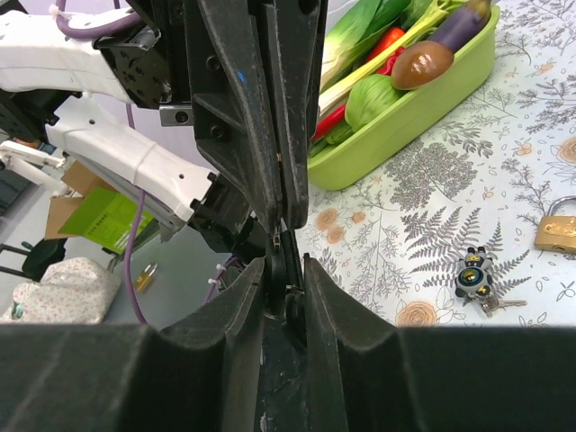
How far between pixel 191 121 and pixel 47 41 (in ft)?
0.715

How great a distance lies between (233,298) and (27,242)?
279.1cm

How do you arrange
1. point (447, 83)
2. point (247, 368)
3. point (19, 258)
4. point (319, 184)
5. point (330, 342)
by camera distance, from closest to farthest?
point (330, 342) < point (247, 368) < point (447, 83) < point (319, 184) < point (19, 258)

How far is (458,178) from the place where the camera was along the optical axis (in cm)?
41.8

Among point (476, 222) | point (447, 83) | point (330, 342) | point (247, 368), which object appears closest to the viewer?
point (330, 342)

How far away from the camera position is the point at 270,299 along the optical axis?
13.8cm

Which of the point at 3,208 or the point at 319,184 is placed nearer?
the point at 319,184

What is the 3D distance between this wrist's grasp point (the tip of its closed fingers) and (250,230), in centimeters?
36.5

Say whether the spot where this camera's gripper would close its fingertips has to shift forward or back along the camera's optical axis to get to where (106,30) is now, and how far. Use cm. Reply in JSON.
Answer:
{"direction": "forward", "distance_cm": 11.6}

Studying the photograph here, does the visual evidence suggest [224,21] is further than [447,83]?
No

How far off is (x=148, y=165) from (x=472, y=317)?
0.389 m

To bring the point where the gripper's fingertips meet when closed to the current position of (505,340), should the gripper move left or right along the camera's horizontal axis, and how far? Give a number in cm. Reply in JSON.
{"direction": "right", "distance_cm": 2.2}

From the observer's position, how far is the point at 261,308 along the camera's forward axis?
4.95 inches

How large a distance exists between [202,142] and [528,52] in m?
0.519

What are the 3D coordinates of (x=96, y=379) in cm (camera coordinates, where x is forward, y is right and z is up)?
(3.1, -1.7, -1.4)

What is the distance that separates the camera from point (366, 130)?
45.3cm

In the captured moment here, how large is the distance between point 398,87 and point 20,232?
8.767 feet

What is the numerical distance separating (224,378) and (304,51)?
4.25 inches

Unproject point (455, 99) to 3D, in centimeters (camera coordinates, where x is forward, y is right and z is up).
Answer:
(48.1, 23.0, 16.5)

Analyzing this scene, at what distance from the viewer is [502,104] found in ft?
1.466

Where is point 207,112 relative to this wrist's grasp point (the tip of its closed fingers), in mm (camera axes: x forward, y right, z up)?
(10, -35, 67)

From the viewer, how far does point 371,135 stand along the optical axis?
1.532 ft

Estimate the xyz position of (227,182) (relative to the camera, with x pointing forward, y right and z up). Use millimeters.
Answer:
(474, -82, 50)

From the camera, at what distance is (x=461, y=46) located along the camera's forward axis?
17.84 inches

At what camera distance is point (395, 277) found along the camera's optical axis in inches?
15.28

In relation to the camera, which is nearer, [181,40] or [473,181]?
[181,40]

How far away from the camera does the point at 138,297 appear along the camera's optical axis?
74.8 cm
